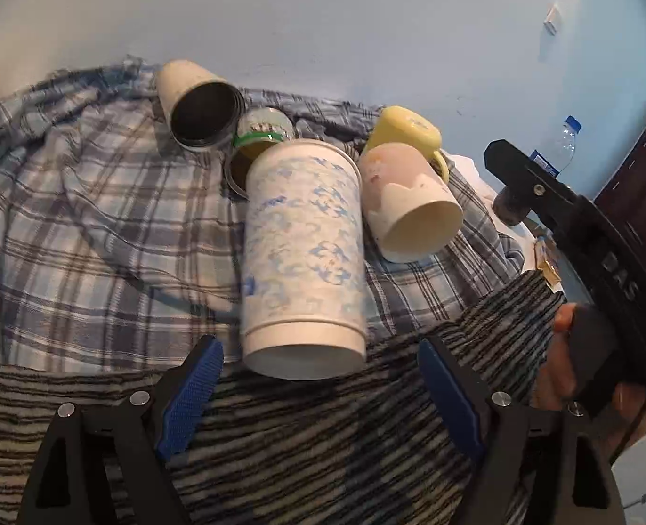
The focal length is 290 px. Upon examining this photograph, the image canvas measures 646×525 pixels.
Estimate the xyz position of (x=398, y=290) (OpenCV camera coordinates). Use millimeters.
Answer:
(65, 24, 243)

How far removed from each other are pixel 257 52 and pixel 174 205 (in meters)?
0.359

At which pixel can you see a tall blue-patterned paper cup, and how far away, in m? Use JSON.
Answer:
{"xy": [305, 254], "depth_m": 0.132}

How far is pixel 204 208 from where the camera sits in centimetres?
22.6

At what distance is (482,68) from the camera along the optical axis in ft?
1.787

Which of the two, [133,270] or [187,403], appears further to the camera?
[133,270]

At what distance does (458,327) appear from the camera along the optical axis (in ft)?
0.741

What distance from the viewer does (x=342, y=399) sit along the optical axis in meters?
0.159

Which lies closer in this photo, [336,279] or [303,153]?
[336,279]

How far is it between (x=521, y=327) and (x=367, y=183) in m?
0.185

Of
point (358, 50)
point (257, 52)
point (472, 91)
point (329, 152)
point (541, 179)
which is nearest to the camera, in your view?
point (541, 179)

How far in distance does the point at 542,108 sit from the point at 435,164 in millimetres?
920

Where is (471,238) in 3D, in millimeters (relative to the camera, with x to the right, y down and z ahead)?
(185, -30, 327)

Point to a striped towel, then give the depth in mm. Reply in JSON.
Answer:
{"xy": [321, 461], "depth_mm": 119}

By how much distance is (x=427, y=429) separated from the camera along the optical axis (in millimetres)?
140

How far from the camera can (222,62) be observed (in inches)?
15.25

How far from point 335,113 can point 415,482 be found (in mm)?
456

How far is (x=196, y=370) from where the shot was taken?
8.6 cm

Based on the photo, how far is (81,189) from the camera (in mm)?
183
